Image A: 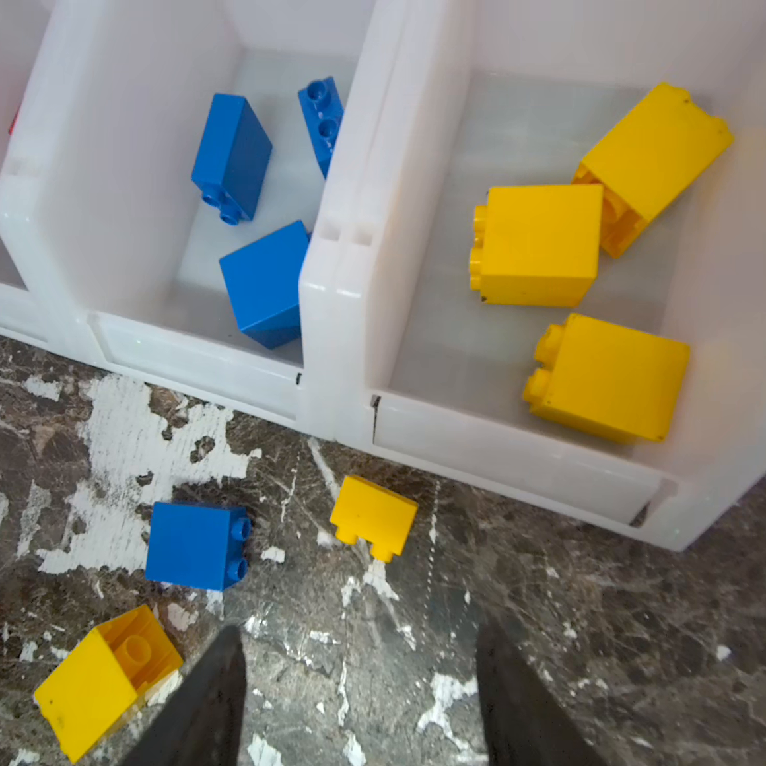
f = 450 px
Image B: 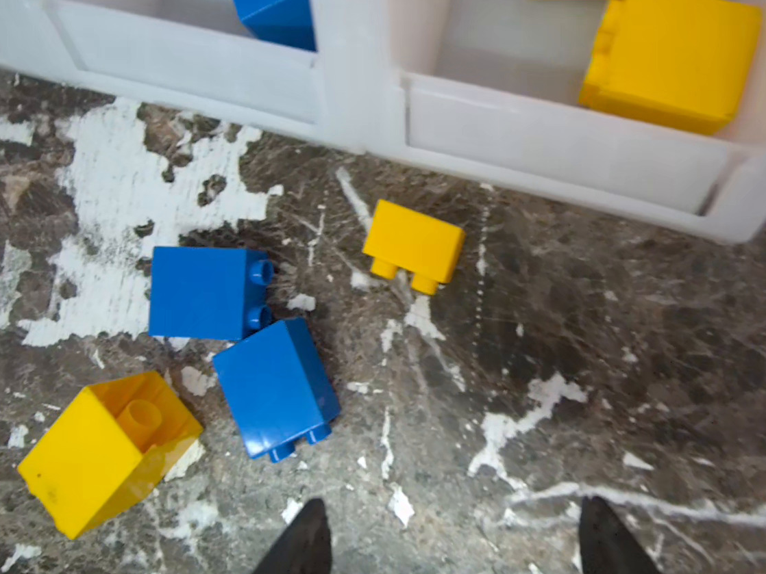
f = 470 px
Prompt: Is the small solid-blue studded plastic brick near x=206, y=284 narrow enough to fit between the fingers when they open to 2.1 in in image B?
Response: Yes.

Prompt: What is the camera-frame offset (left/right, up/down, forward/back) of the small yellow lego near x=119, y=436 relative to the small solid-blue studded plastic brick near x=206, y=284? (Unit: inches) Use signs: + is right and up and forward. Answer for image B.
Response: [-0.8, -1.9, -0.6]

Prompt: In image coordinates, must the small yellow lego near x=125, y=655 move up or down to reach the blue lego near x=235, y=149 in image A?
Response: up

